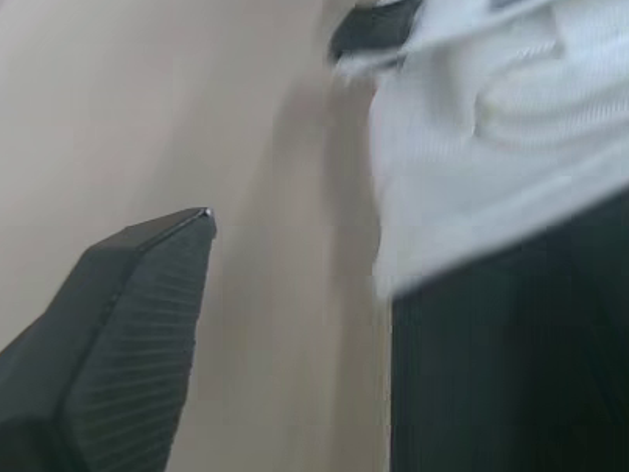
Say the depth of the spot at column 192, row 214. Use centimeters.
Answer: 9.9 centimeters.
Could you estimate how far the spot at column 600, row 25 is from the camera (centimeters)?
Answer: 10.3 centimeters.
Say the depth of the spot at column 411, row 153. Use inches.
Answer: 4.8 inches.
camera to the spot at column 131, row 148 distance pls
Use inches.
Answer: 7.6 inches.
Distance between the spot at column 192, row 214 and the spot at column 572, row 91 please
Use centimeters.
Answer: 6.9 centimeters.
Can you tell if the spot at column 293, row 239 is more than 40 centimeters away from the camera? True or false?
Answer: False.
